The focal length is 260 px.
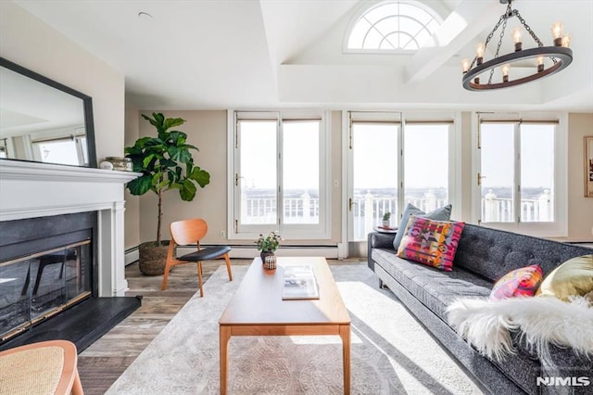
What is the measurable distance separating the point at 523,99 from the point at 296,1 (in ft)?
11.8

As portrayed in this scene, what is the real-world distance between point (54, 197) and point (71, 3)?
139 centimetres

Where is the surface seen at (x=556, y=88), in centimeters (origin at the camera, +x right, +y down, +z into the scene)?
(363, -152, 358)

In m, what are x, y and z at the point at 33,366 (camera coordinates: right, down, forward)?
(-0.97, 0.62, 0.95)

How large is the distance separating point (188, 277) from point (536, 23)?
5.60m

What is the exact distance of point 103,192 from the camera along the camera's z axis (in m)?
2.44

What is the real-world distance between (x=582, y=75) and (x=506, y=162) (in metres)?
1.36

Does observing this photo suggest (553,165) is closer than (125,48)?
No

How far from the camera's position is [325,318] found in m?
1.36

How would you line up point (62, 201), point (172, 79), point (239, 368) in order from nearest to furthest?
1. point (239, 368)
2. point (62, 201)
3. point (172, 79)

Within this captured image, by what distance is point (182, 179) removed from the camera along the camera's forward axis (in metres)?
3.63

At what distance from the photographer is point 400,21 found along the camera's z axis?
388 cm

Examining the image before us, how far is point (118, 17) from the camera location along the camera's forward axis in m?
1.93

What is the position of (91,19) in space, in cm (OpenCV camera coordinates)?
(-156, -135, 195)

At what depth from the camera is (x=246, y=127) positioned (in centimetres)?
414

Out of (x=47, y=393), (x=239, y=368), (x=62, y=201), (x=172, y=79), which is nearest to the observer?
(x=47, y=393)

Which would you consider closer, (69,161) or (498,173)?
(69,161)

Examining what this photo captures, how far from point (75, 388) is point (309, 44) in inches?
167

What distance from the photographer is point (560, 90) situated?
11.6 ft

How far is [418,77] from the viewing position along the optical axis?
3.36 m

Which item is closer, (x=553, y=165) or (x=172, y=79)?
(x=172, y=79)

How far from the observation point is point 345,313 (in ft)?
4.58

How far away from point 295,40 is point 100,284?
3.60 m
